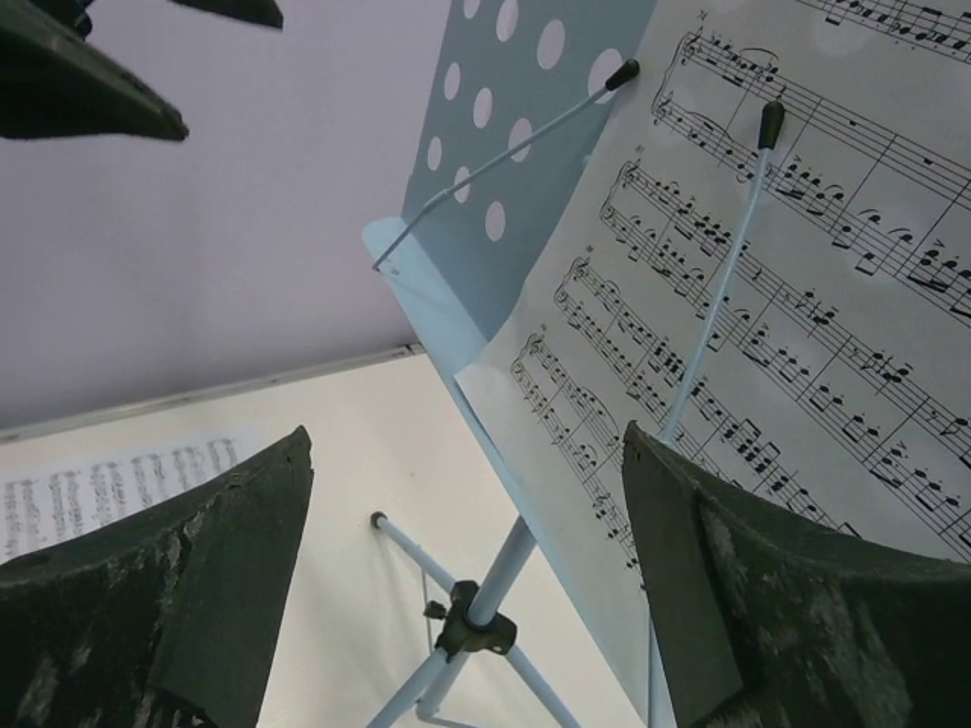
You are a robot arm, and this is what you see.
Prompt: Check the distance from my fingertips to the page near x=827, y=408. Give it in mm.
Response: 100 millimetres.

